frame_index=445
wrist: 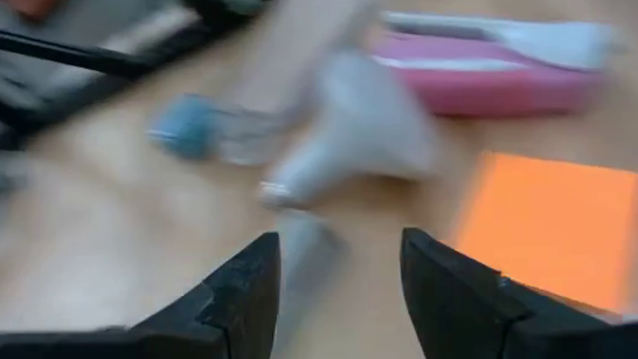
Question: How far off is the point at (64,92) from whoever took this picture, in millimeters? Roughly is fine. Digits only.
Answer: 587

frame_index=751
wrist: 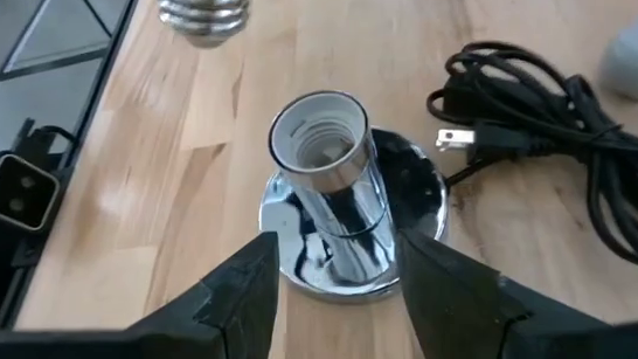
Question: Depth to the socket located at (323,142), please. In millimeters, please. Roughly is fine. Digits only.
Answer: 134

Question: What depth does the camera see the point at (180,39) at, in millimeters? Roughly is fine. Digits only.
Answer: 334

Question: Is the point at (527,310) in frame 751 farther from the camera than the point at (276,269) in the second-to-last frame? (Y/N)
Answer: N

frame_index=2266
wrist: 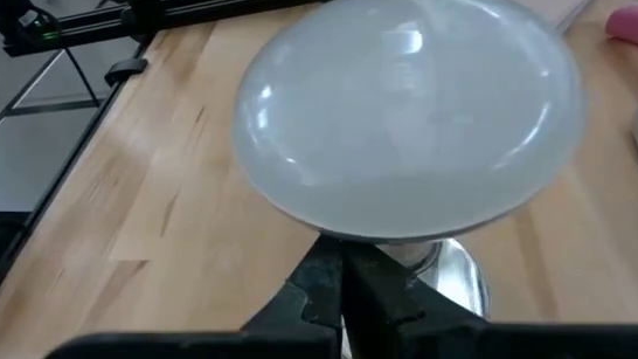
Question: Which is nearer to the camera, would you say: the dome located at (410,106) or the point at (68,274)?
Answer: dome located at (410,106)

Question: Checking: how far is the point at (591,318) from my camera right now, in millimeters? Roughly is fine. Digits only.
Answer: 206

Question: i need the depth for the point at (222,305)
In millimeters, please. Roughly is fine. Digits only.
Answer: 253

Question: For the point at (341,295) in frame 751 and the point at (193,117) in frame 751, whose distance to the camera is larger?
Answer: point at (193,117) in frame 751

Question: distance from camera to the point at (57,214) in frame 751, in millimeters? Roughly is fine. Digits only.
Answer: 267

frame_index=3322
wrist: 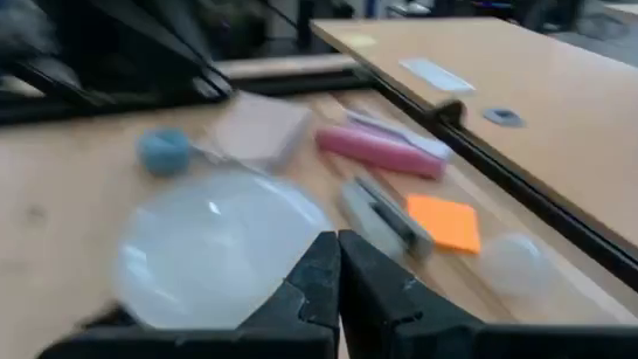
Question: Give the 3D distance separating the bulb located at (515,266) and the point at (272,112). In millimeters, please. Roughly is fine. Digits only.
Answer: 384

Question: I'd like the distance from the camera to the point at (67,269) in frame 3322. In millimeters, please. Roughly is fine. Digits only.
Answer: 328

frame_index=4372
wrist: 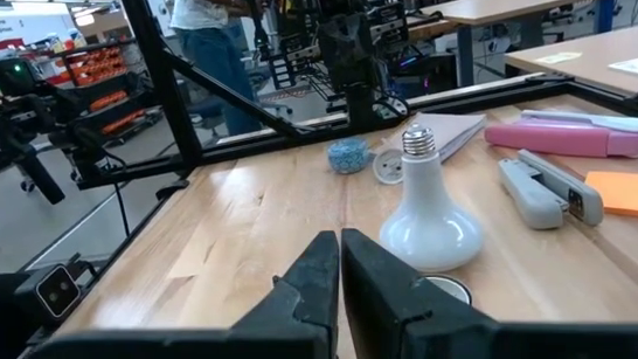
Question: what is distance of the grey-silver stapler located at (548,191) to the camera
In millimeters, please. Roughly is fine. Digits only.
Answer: 372

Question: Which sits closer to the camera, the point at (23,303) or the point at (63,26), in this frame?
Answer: point at (23,303)

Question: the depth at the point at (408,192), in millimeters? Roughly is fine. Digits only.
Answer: 328

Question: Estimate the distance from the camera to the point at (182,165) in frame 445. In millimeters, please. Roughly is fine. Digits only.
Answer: 376

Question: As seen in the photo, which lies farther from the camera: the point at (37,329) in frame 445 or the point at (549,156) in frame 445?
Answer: point at (37,329) in frame 445

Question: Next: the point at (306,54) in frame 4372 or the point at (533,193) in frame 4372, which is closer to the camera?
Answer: point at (533,193) in frame 4372

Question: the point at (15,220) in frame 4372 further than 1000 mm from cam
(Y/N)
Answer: Y

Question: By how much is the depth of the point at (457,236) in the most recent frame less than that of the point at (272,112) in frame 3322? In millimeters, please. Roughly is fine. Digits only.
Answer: 253

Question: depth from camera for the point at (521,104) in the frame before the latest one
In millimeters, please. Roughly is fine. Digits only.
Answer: 738

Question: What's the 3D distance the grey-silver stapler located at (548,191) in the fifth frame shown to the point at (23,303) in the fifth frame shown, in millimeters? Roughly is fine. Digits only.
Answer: 526

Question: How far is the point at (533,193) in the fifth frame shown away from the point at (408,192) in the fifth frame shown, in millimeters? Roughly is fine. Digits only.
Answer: 137

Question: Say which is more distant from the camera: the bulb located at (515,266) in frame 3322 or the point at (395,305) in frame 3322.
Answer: bulb located at (515,266) in frame 3322

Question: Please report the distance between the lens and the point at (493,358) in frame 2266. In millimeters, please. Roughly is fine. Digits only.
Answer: 35

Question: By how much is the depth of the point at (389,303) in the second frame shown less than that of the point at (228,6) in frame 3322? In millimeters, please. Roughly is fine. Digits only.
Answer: 41

